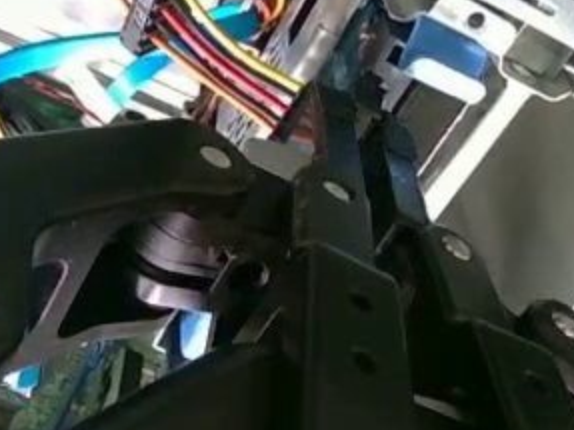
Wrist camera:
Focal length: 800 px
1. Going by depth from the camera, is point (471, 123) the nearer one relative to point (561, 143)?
Yes.
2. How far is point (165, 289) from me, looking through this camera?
Approx. 10.8 centimeters.
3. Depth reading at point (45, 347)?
Approx. 9.7 centimeters.
